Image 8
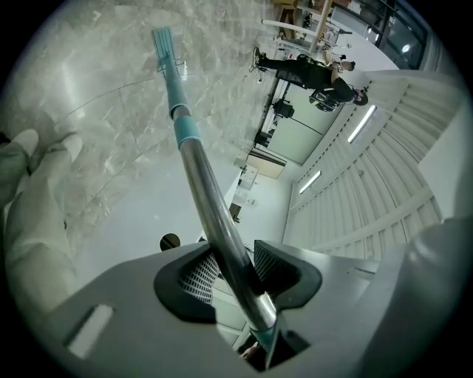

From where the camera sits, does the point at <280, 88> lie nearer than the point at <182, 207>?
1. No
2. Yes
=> 1. No
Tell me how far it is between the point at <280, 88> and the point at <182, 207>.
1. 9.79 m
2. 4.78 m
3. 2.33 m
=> 2. 4.78 m
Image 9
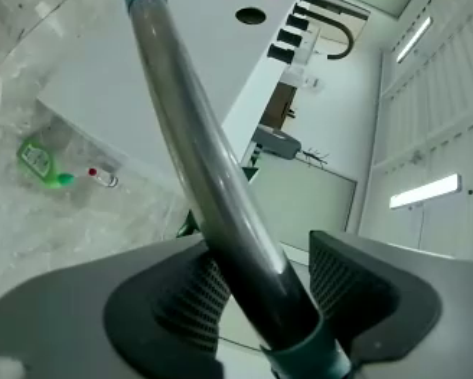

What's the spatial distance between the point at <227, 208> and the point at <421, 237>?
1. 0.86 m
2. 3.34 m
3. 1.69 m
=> 2. 3.34 m
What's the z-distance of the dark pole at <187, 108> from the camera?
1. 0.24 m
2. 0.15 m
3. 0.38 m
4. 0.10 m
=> 4. 0.10 m
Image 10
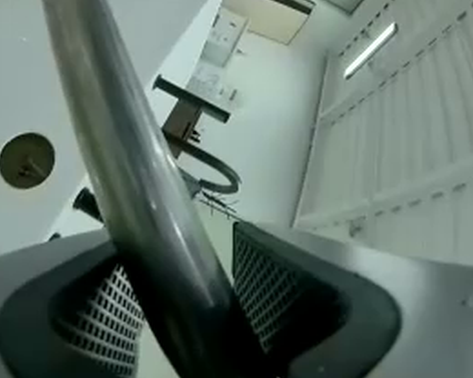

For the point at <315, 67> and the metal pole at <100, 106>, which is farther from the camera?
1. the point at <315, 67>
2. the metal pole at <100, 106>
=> 1. the point at <315, 67>
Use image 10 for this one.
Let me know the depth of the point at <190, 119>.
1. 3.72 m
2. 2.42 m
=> 1. 3.72 m
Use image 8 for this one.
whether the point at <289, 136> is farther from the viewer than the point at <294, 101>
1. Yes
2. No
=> 1. Yes
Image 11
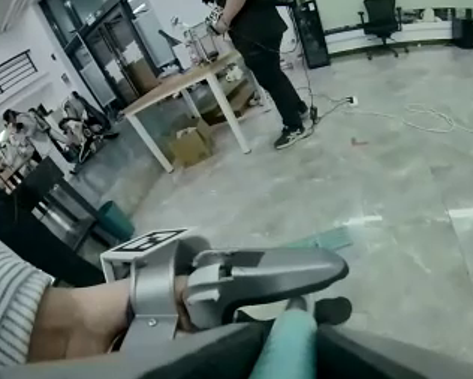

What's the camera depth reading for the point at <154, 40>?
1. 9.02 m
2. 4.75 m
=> 2. 4.75 m
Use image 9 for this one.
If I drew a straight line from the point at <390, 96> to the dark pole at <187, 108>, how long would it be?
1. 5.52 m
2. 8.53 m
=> 1. 5.52 m
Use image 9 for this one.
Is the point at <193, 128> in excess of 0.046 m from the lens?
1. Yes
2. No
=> 1. Yes
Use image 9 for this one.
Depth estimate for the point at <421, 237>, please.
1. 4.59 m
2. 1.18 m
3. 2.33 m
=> 3. 2.33 m
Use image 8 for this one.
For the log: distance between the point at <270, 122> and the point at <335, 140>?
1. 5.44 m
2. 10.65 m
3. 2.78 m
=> 3. 2.78 m
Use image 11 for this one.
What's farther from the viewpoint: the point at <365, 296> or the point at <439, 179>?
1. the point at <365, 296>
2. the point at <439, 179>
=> 2. the point at <439, 179>
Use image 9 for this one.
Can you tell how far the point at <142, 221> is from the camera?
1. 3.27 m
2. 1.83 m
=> 2. 1.83 m
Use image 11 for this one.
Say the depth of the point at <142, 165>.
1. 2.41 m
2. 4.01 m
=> 1. 2.41 m
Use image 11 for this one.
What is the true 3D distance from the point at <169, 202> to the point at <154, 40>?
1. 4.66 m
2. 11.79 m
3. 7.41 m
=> 1. 4.66 m
